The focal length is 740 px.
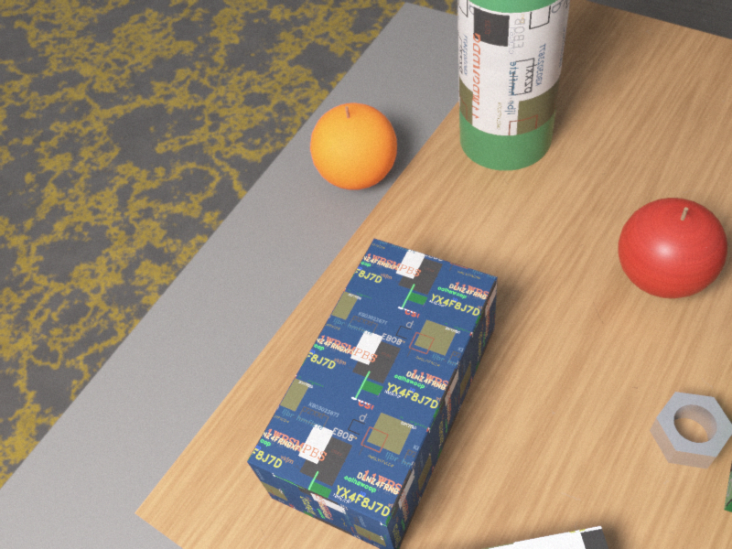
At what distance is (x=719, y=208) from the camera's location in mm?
558

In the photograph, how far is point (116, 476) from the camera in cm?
49.1

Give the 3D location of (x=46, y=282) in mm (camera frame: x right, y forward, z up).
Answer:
(-778, 1812, -19)

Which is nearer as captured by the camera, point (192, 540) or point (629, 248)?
point (192, 540)

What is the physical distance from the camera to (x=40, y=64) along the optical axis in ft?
7.556

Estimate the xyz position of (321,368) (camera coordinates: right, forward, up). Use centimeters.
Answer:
(-2.6, 44.4, -5.6)

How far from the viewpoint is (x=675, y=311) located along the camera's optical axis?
1.683 ft

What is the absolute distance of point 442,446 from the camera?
0.472 m

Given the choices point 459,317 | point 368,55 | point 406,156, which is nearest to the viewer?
point 459,317

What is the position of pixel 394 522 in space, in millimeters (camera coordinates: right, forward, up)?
(16, 407, -136)

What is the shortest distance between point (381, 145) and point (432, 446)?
9.37 inches

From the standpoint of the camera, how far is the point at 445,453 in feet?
1.556

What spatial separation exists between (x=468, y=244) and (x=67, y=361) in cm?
135.8

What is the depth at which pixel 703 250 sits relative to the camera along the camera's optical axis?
47.2cm

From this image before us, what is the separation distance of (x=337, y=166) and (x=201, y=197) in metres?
1.409

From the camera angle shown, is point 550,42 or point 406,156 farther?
point 406,156

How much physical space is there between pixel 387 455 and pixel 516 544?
0.085m

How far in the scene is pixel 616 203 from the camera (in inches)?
22.48

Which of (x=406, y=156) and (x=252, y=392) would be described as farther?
(x=406, y=156)

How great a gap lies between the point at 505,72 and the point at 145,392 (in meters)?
0.338

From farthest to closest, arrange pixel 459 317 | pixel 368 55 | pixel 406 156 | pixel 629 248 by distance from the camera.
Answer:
pixel 368 55
pixel 406 156
pixel 629 248
pixel 459 317

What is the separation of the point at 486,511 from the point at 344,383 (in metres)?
0.118

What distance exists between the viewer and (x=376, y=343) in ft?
1.473
